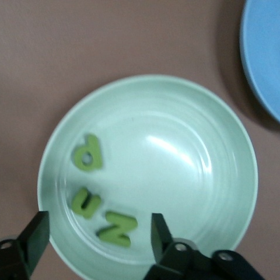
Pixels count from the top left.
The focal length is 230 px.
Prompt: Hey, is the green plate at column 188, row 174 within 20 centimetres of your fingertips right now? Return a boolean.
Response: true

